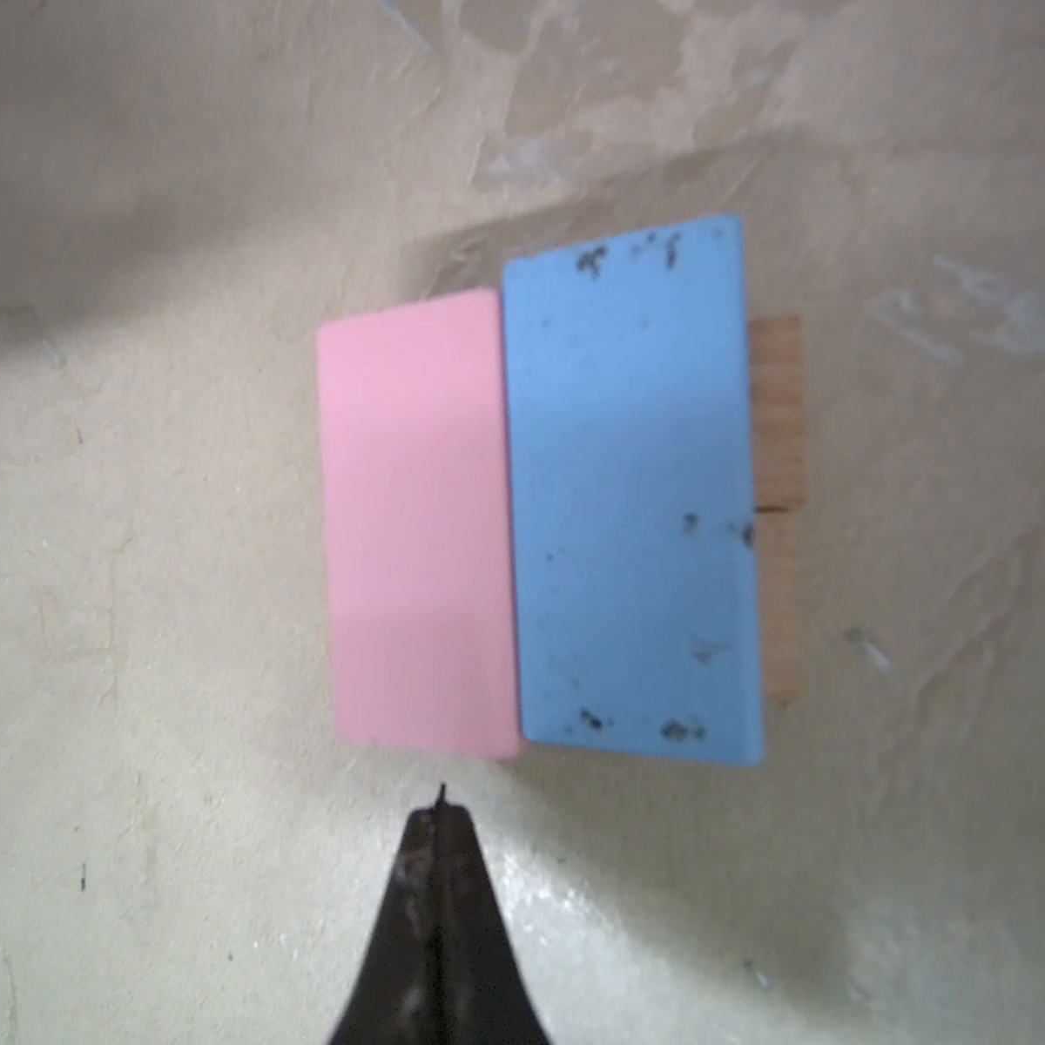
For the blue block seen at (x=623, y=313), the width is 29 mm.
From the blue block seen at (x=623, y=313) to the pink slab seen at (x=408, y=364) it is 30 mm.
